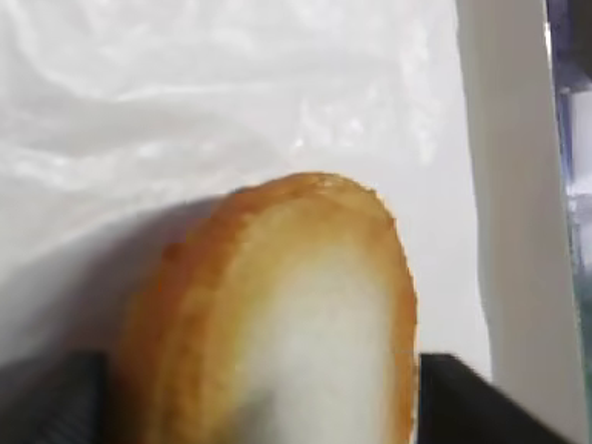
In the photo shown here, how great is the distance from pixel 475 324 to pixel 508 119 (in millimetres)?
63

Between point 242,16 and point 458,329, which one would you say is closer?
point 242,16

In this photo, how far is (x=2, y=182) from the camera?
126 mm

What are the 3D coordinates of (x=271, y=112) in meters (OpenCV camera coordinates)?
(-0.006, -0.025, 0.173)

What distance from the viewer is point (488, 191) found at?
0.763 ft

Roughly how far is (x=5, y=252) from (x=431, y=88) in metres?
0.134

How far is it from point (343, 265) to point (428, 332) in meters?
0.085

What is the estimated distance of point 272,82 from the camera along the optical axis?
0.568ft

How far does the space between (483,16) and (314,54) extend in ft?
0.229

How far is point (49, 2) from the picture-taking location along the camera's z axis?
0.134 meters

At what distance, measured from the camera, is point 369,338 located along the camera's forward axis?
144mm

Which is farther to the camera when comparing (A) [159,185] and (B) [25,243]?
(A) [159,185]

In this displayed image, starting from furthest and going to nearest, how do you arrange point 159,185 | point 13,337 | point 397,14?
point 397,14, point 159,185, point 13,337

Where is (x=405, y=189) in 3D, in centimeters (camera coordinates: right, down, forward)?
(3.0, -0.9, 20.8)

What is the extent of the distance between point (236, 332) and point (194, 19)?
0.073 m

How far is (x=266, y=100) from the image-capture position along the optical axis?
171 mm

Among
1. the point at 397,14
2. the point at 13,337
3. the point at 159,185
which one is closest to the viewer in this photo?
the point at 13,337

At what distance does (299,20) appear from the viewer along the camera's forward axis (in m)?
0.180

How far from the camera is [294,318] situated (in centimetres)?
12.7

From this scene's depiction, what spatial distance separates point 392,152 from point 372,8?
3.8 cm

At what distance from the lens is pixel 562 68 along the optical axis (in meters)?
0.275

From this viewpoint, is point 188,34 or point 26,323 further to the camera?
point 188,34

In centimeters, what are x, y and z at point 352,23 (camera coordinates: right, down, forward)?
(1.4, -5.1, 19.4)
